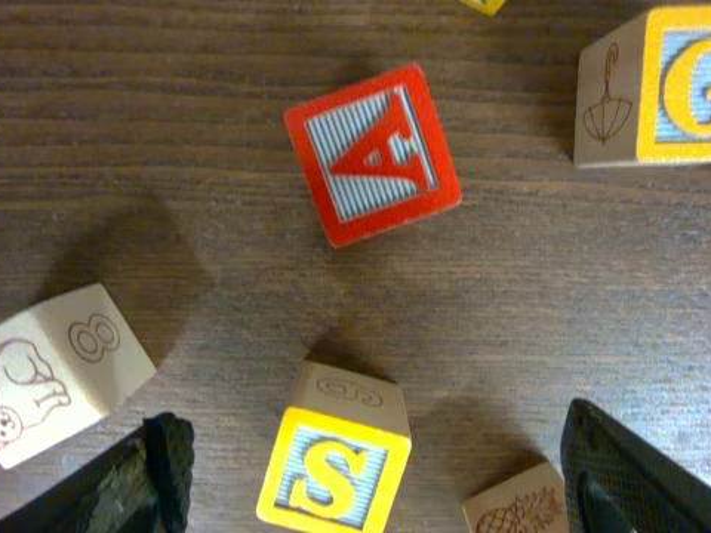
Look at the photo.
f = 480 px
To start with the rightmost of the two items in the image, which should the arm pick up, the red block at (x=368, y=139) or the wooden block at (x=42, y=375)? the red block
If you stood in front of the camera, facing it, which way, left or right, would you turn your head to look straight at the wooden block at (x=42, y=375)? right
